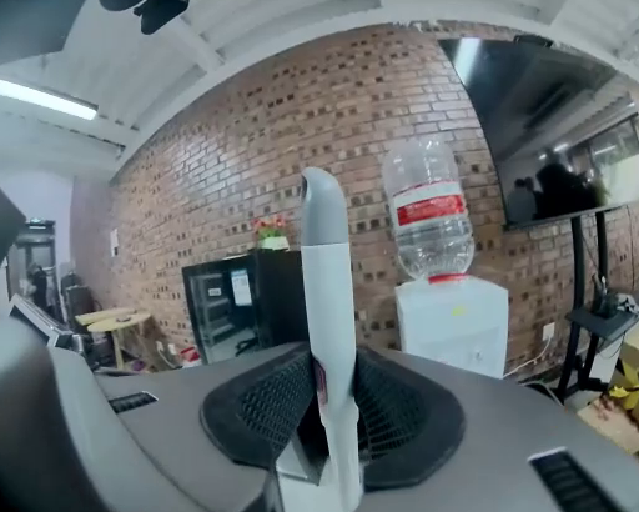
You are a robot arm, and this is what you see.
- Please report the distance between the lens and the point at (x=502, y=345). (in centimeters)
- 38 centimeters
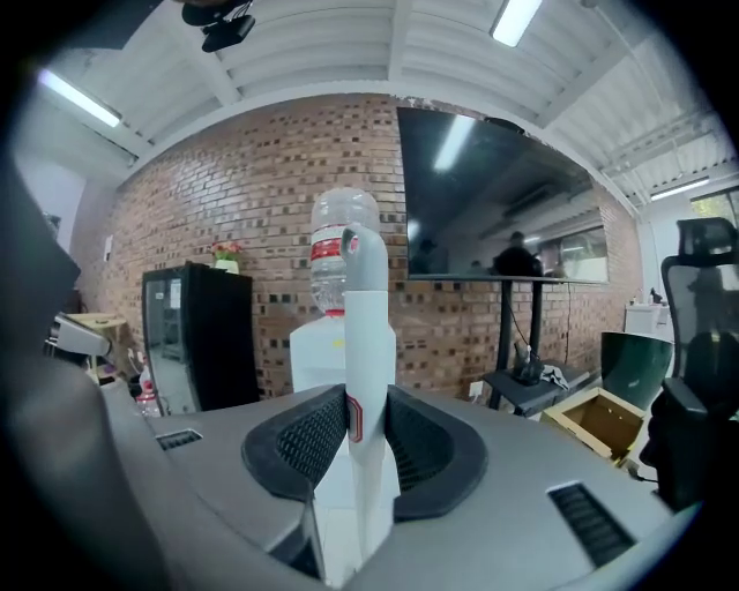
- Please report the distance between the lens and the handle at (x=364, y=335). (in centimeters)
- 9 centimeters
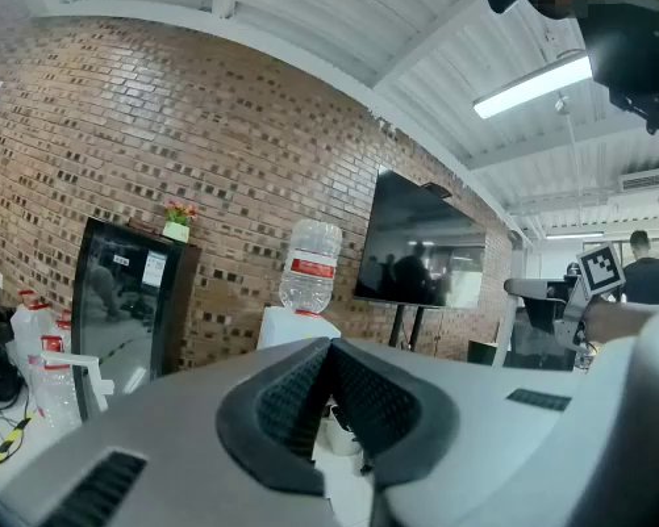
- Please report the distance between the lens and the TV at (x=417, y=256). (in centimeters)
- 117 centimeters
